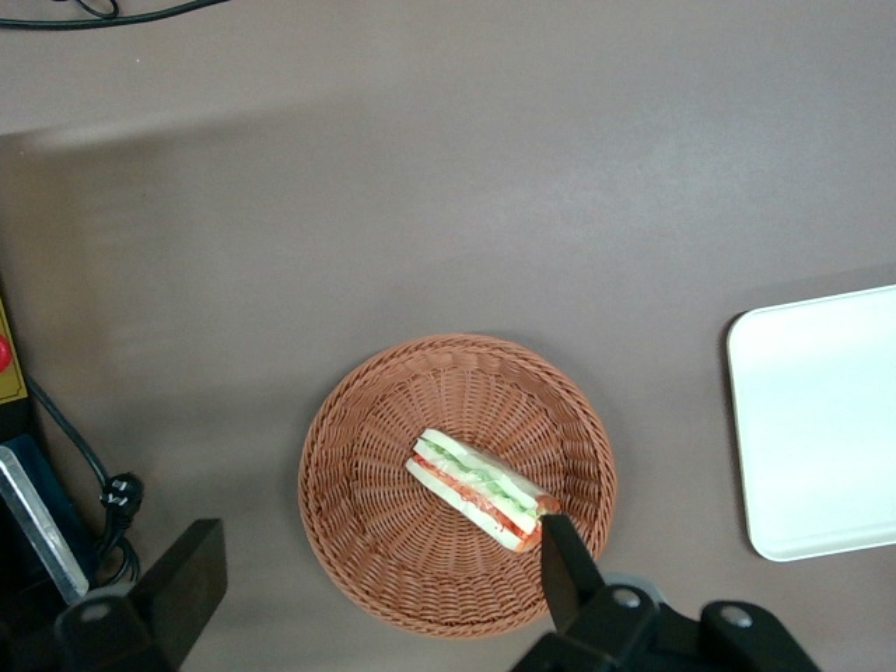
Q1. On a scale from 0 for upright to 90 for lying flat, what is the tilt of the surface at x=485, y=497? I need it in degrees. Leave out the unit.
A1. 43

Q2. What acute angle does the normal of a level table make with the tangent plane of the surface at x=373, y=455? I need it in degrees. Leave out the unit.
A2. 89

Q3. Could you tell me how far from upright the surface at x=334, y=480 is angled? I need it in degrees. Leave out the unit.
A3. 31

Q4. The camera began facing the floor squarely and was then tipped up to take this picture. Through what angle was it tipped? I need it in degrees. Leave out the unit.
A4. 5

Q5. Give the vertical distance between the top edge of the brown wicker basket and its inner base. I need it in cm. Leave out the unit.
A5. 4.2

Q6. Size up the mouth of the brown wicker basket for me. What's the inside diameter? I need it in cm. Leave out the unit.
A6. 27.2

